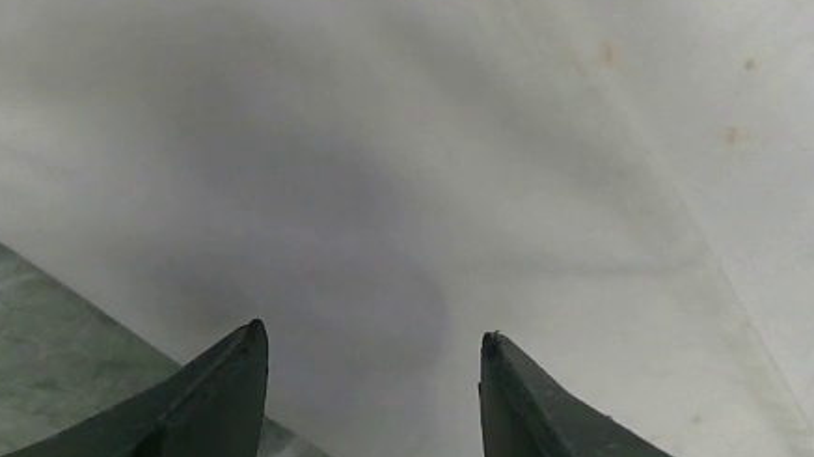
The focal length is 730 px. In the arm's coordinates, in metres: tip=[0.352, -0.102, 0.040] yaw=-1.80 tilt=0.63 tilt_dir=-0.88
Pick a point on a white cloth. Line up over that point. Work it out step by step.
White cloth: pixel (624, 88)
Going straight down, the gripper lands at: (329, 291)
Gap right in the image ≈ 0.077 m
Gap up in the image ≈ 0.044 m
Image right, in the arm's axes = (cos(yaw), sin(yaw)) = (cos(-1.80), sin(-1.80)) = (-0.227, -0.974)
Image up, in the arm's axes = (-sin(yaw), cos(yaw)) = (0.974, -0.227)
Move = gap right × image right + gap up × image up = 0.077 × (-0.227, -0.974) + 0.044 × (0.974, -0.227) = (0.025, -0.085) m
Target = tip + move = (0.352, -0.102) + (0.025, -0.085) = (0.377, -0.187) m
Distance to move = √(0.025² + (-0.085)²) = 0.089 m
Already lined up (within 0.02 m)? 0.089 ≥ 0.02, so no
